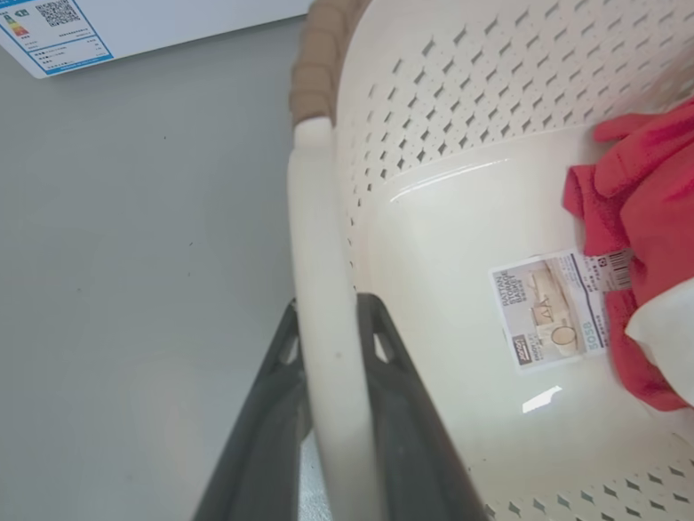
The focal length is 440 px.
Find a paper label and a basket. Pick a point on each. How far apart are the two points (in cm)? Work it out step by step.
Paper label: pixel (553, 287), depth ≈ 23.3 cm
Basket: pixel (490, 40), depth ≈ 16.8 cm
Gap in the image plane ≈ 11.2 cm
Depth gap = 23.3 - 16.8 = 6.5 cm
Total distance = sqrt(gap in the image plane^2 + depth gap^2) = sqrt(11.2^2 + 6.5^2) = 12.9 cm
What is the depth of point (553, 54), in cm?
18.1
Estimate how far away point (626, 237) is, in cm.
22.1
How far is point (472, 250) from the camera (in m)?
0.24
